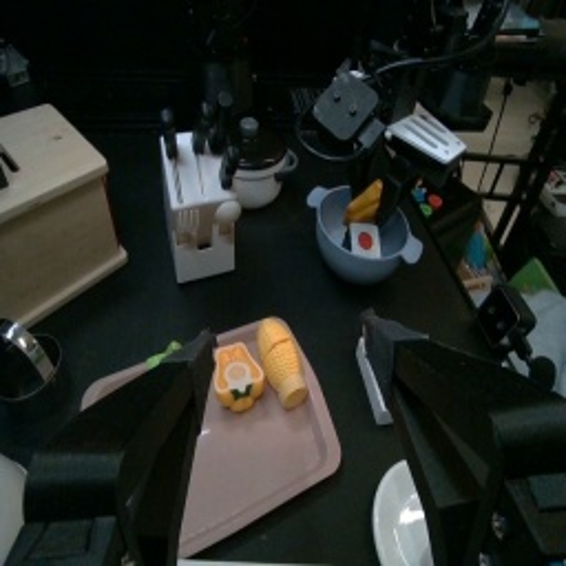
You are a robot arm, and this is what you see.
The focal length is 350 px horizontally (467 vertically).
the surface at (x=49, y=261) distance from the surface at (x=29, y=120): 6.2 inches
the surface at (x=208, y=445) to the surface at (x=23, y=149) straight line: 13.7 inches
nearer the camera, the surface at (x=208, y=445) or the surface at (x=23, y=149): The surface at (x=208, y=445)
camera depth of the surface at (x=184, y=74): 29.9 inches
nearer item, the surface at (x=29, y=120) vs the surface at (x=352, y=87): The surface at (x=352, y=87)
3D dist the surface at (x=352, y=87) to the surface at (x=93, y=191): 12.4 inches
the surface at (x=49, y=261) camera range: 16.2 inches
